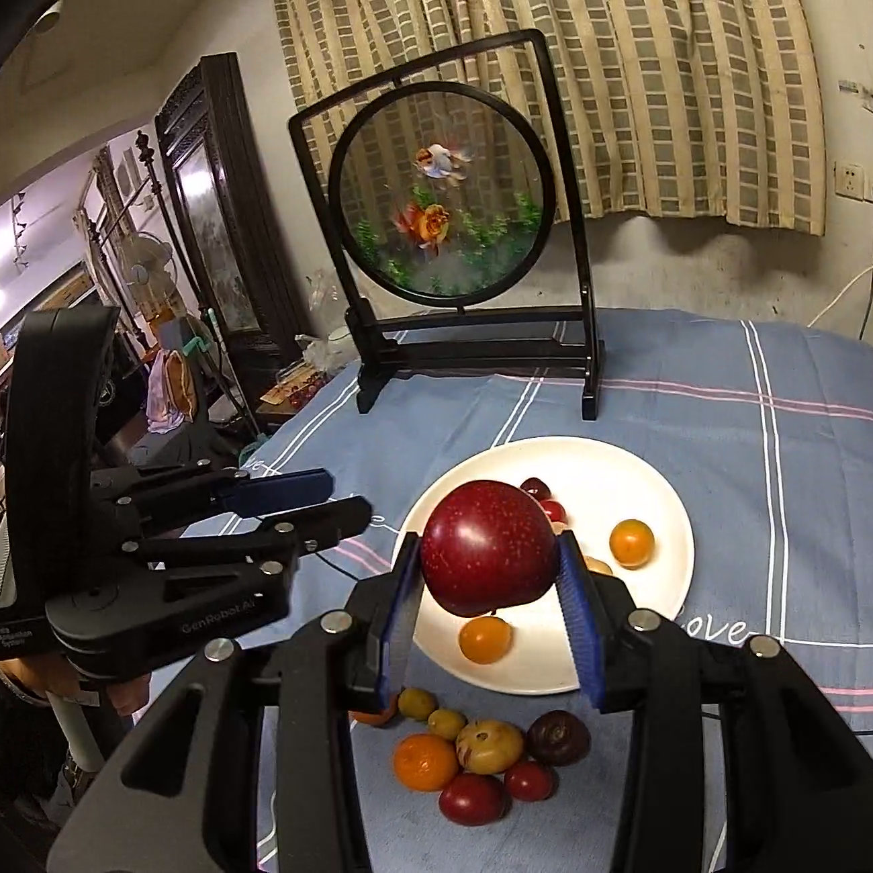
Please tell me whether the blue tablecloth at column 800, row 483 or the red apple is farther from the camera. The blue tablecloth is more distant.
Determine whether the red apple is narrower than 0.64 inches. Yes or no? No.
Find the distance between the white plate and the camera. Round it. Looks like 11 inches.
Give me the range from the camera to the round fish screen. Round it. Depth: 17 inches.
